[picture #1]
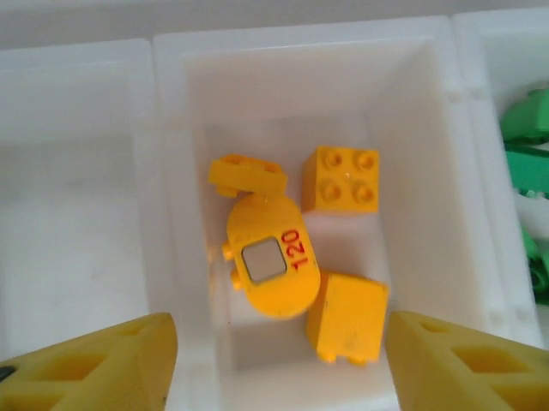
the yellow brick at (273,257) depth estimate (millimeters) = 166
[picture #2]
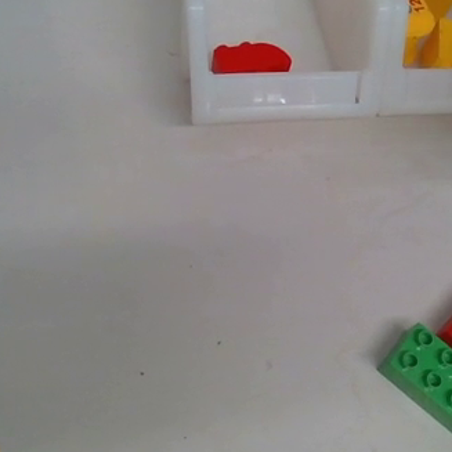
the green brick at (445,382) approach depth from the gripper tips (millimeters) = 164
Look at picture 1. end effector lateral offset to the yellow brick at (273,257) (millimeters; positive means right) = -3
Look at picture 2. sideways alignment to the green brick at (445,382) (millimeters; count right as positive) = 98
